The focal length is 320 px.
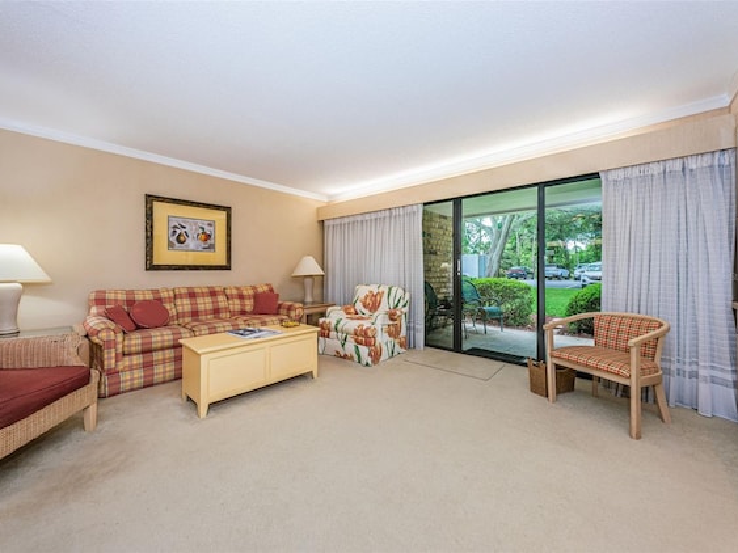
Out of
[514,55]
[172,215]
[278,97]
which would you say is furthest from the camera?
[172,215]

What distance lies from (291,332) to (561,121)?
10.6 feet

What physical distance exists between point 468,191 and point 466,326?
177cm

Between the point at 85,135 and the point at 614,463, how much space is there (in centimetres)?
523

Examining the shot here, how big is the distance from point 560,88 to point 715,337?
88.0 inches

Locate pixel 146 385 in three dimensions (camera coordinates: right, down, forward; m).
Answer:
(-2.13, 1.04, 2.92)

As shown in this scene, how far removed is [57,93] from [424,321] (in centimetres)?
436

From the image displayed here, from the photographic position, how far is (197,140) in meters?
3.32

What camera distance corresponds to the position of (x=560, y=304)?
11.4 ft

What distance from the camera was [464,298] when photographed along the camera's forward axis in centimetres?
424

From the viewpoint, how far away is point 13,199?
2860mm

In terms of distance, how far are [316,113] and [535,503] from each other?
10.1ft

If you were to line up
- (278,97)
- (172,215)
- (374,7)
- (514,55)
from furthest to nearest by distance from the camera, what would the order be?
(172,215)
(278,97)
(514,55)
(374,7)

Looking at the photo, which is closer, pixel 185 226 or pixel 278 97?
pixel 278 97

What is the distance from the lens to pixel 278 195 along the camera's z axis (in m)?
5.05

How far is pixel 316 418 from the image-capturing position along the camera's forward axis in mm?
2366

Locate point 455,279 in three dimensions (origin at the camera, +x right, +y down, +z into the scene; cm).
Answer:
(114, 4, 426)

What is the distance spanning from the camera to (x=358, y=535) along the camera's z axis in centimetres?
134

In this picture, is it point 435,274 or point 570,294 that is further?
point 435,274

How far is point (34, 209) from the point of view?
2966 millimetres

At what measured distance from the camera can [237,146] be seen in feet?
11.4

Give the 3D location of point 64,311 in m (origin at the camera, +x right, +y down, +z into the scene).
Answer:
(-3.16, 0.36, 3.15)
